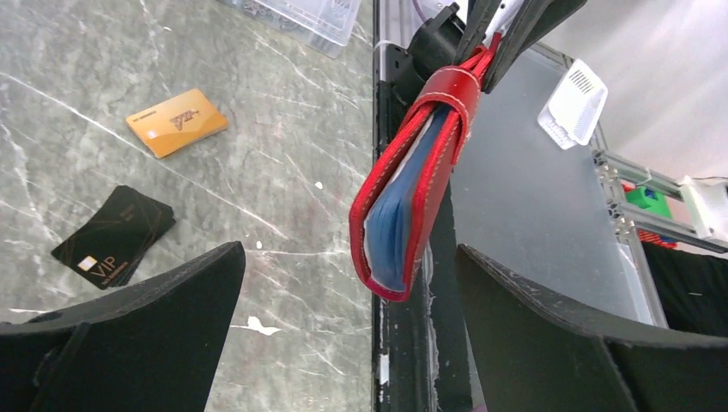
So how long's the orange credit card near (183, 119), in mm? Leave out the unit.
86
